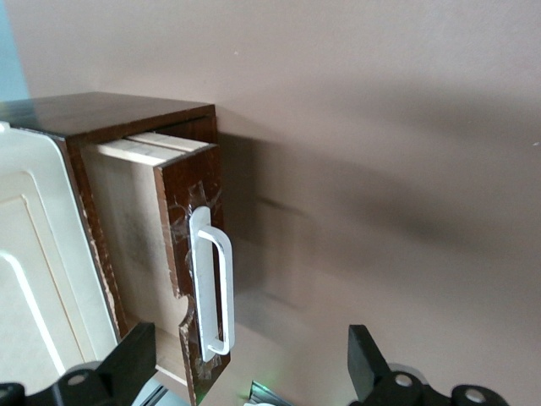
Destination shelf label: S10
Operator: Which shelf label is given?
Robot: The destination shelf label is S10.
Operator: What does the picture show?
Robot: A robot gripper's view of a dark brown wooden cabinet with a partly open, worn drawer against a plain wall.
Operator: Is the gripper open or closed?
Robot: Open.
Operator: For a 9.2cm opening, is the white loop handle at (211, 292) narrow enough? True or false?
Robot: true
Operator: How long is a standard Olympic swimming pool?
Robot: 50 metres.
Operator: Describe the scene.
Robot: A small dark brown wooden cabinet stands against a plain pale wall, with a worn drawer pulled partly out. A cream-coloured panel is at the left, and black gripper parts show along the bottom edge. Soft shadows fall across the wall on the right.
